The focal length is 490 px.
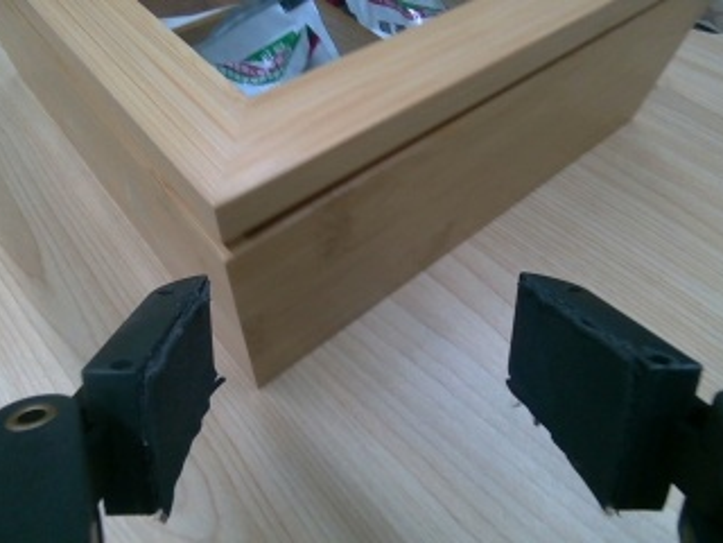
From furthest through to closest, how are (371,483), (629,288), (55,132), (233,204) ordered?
(55,132), (629,288), (371,483), (233,204)

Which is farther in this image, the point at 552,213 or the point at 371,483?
the point at 552,213

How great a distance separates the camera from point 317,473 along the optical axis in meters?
0.149

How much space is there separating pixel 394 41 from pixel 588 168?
0.146 m

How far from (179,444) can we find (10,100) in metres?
0.249

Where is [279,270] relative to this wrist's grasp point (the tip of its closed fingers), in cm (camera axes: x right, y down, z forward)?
(-2.0, -0.9, 0.8)

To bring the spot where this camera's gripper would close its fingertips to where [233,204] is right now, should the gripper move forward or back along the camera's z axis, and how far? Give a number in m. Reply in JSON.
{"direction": "back", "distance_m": 0.019}

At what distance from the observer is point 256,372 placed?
0.495ft

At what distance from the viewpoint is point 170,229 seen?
13.4 cm

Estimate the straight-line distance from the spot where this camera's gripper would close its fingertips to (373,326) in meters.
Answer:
0.068

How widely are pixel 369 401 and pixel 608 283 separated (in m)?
0.107

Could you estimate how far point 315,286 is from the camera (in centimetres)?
13.9

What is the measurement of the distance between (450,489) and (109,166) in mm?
154

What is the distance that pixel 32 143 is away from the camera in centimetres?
22.0

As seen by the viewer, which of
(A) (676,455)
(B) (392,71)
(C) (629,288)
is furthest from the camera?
(C) (629,288)

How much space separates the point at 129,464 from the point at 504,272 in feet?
0.532

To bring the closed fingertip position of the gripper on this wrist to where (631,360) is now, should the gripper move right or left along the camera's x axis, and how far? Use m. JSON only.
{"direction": "right", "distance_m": 0.038}

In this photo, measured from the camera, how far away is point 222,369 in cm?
16.5

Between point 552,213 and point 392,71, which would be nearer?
point 392,71

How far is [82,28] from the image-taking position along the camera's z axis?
0.400 ft

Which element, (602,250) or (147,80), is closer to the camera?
(147,80)

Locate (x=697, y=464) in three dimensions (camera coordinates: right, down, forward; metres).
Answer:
(0.044, 0.026, 0.069)

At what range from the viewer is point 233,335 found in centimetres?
14.2

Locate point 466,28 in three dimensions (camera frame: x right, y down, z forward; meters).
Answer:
(0.028, -0.064, 0.132)

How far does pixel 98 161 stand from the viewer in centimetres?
18.2

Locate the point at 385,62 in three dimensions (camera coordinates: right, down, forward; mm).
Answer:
(6, -51, 121)

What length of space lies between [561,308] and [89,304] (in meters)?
0.161
